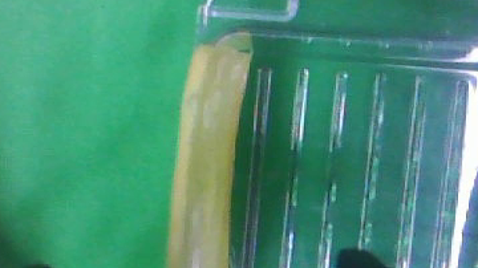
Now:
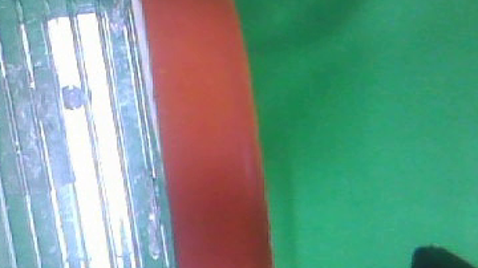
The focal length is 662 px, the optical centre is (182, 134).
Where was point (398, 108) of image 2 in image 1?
out of view
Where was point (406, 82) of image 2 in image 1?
out of view
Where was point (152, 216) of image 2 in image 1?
out of view
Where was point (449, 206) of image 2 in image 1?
out of view
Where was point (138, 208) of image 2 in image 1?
out of view
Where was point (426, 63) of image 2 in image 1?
out of view
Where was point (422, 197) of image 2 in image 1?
out of view
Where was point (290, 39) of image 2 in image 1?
out of view
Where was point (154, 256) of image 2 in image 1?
out of view
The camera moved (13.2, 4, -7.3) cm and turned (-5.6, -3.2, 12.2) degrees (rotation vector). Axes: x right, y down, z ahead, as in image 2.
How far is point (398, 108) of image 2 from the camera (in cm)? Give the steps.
Match in image 1: out of view, so can't triangulate
Depth by eye ≈ 25.8 cm
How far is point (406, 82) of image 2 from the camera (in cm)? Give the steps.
Match in image 1: out of view, so can't triangulate
Depth by eye ≈ 25.5 cm
